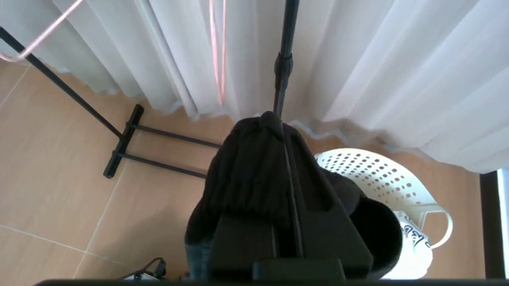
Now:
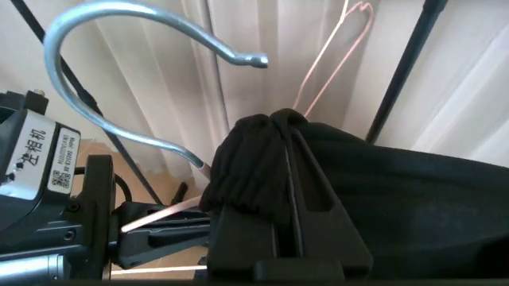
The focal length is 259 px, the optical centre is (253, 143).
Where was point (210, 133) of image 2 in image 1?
[151, 46]
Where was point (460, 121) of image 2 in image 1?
[414, 19]
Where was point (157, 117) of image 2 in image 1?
[85, 28]
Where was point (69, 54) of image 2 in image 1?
out of view
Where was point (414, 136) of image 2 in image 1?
[364, 40]
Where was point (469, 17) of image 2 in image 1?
out of view
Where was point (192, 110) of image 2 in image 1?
[121, 17]
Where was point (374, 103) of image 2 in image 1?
out of view
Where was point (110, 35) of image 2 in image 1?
out of view
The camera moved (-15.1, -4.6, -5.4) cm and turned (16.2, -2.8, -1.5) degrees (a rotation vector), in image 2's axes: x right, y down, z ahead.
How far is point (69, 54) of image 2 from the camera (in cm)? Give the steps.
Match in image 1: out of view, so can't triangulate
Depth by eye ≈ 96.4 cm
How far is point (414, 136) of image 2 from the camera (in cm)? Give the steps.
Match in image 1: (364, 40)
Lens distortion: small
With the camera's turn undone = (364, 40) rotated by (-16.2, 2.8, 1.5) degrees = (373, 120)
Parallax in x = 373 - 414 = -41 px
Pixels from centre = 373 - 253 = 120 px
Depth = (focal length × move right - pixels from centre × move ahead) / parallax = (259 × (-15.1) - 120 × (-5.4)) / (-41) = (-3910.9 - (-648)) / (-41) = -3262.9 / (-41) = 79.6 cm
